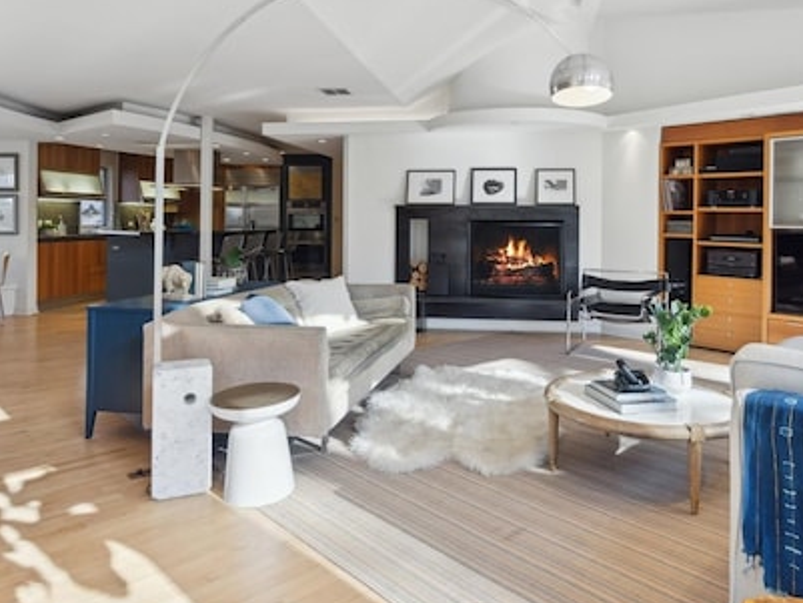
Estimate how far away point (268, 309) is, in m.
3.721
